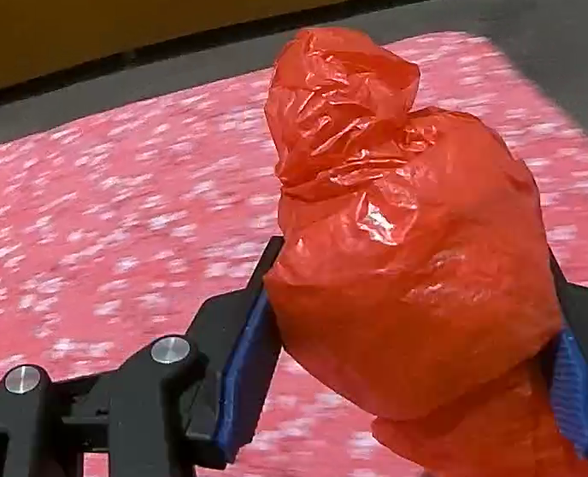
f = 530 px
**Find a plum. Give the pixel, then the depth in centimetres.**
no plum visible

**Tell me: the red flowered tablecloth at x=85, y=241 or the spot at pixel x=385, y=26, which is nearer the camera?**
the red flowered tablecloth at x=85, y=241

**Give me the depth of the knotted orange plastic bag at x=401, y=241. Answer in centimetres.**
about 8.4 centimetres

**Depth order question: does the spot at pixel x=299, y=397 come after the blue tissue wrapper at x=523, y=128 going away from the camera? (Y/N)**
can't see any blue tissue wrapper

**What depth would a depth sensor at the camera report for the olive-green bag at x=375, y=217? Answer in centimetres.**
olive-green bag not found

